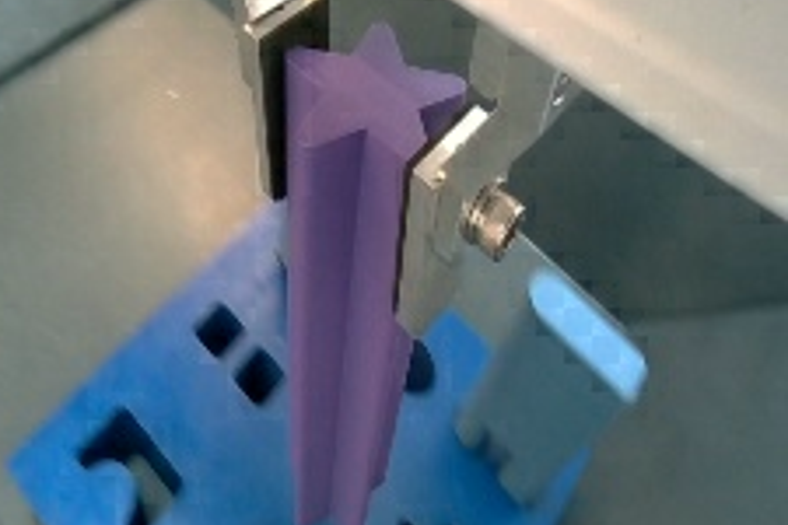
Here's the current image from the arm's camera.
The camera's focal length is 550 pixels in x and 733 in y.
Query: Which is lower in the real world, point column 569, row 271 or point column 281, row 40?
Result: point column 569, row 271
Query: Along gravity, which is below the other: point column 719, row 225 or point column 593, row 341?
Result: point column 719, row 225
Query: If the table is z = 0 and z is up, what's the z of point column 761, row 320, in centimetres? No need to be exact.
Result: 7
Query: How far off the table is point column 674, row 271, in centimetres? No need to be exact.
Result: 5
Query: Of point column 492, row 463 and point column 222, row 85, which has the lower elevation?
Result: point column 222, row 85
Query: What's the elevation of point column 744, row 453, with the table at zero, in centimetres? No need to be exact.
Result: 8
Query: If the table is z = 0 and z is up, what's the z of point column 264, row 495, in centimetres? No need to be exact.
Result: 5
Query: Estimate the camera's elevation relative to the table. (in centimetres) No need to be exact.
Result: 33
